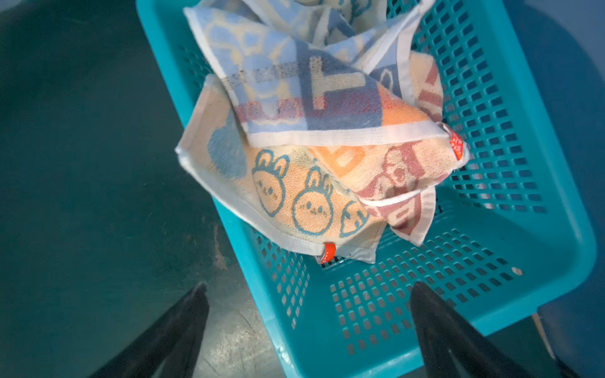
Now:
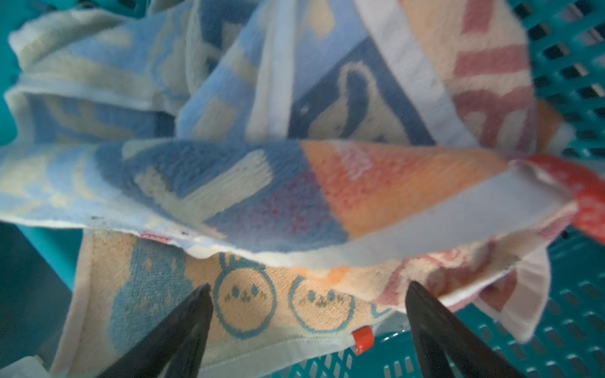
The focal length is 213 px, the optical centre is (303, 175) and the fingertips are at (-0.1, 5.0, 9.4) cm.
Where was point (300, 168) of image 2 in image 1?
[374, 87]
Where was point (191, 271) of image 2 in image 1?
[245, 151]
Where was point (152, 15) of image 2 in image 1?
out of view
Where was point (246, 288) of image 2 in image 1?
[266, 186]
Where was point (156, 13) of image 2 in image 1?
out of view
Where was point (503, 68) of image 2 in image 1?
[434, 102]
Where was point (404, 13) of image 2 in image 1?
[409, 63]
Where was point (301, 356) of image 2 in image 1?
[289, 247]
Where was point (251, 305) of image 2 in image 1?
[267, 198]
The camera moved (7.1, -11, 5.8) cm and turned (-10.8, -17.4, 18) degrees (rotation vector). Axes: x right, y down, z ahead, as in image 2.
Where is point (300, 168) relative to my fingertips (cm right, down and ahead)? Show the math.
Same point in image 1: (374, 87)
Lens distortion: small
Corrected for the turn = (374, 87) rotated by (10.8, 17.4, -18) degrees = (421, -19)
Disparity in y = -19 - 168 = -187 px
Pixels from centre = -19 - 175 = -194 px
Depth = (focal length × move down - pixels from centre × move ahead) / disparity = (213 × (-11) - (-194) × 5.8) / (-187) = (-2343 - (-1125.2)) / (-187) = -1217.8 / (-187) = 6.5 cm
Right of the camera = (x - centre x) × depth / focal length = (300 - 303) × 6.5 / 213 = -0.1 cm
Down from the camera = (y - centre y) × depth / focal length = (168 - 175) × 6.5 / 213 = -0.2 cm
From the fingertips = (right, down, depth) - fingertips = (-0.1, -0.2, 6.5) - (-0.1, 5.0, 9.4) = (0.0, -5.2, -2.9) cm
Would closing now pinch that exact spot? no
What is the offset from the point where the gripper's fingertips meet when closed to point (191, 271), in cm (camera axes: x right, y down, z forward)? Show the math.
Same point in image 1: (245, 151)
Lens distortion: small
Corrected for the turn = (245, 151) rotated by (10.8, 17.4, -18) degrees = (299, 120)
Disparity in y = 120 - 271 = -151 px
Pixels from centre = 120 - 175 = -55 px
Depth = (focal length × move down - pixels from centre × move ahead) / disparity = (213 × (-11) - (-55) × 5.8) / (-151) = (-2343 - (-319)) / (-151) = -2024 / (-151) = 13.4 cm
Right of the camera ≈ -7.1 cm
Down from the camera ≈ 5.6 cm
From the fingertips = (right, down, depth) - fingertips = (-7.1, 5.6, 13.4) - (-0.1, 5.0, 9.4) = (-7.0, 0.6, 4.0) cm
Would closing now pinch that exact spot? no
